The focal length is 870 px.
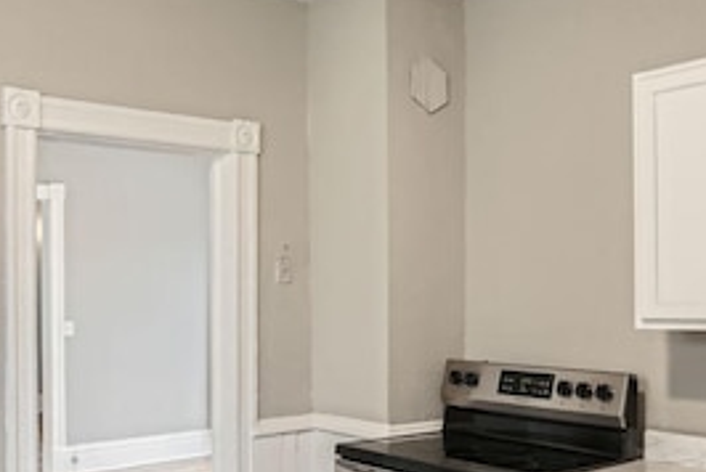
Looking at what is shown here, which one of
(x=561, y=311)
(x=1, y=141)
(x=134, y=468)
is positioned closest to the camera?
(x=1, y=141)

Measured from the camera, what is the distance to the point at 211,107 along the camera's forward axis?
346 centimetres

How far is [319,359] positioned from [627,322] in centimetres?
121

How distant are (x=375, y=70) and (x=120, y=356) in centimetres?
418

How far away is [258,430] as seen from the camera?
11.4 ft

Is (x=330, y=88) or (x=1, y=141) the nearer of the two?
(x=1, y=141)

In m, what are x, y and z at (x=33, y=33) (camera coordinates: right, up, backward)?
(-1.12, 0.71, -2.96)

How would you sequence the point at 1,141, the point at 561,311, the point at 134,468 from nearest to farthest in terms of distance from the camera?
the point at 1,141 < the point at 561,311 < the point at 134,468

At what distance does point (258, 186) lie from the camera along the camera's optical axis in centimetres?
358

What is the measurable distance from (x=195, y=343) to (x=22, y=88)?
4.71m

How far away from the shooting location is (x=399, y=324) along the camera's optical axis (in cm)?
345

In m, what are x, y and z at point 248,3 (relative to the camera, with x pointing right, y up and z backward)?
(-0.44, 0.94, -3.60)

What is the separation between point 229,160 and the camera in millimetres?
3517

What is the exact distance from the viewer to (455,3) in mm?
3763

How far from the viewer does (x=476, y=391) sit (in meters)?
3.49

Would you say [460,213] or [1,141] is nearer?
[1,141]

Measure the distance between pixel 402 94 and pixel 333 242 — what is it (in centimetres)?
65

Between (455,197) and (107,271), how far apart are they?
3917 millimetres

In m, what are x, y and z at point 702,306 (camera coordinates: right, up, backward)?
(0.97, -0.21, -2.65)

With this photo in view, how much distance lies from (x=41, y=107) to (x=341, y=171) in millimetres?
1266

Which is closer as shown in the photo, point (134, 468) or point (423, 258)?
point (423, 258)

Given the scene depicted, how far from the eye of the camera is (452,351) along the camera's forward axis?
364 centimetres

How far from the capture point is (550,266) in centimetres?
341
